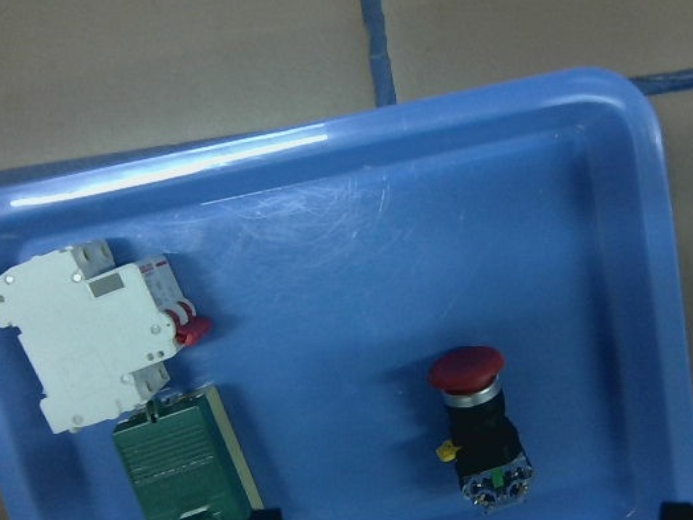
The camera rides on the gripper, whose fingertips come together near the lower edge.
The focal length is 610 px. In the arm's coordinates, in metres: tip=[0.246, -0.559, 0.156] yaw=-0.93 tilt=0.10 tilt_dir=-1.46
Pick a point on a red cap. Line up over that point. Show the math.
Red cap: at (463, 372)
Where the gripper would land: (417, 358)
Error right in the image ≈ 0.020 m
Error up in the image ≈ 0.000 m
Image right, in the arm's axes = (cos(yaw), sin(yaw)) = (cos(-0.93), sin(-0.93)) = (0.598, -0.802)
Image up, in the arm's axes = (-sin(yaw), cos(yaw)) = (0.802, 0.598)
Move = error right × image right + error up × image up = 0.020 × (0.598, -0.802) + 0.000 × (0.802, 0.598) = (0.012, -0.016) m
New position = tip + move = (0.246, -0.559) + (0.012, -0.016) = (0.258, -0.575) m
Distance to move = √(0.012² + (-0.016)²) = 0.02000 m
Lined up to begin with (within 0.02 m)? 0.02000 ≥ 0.02, so no
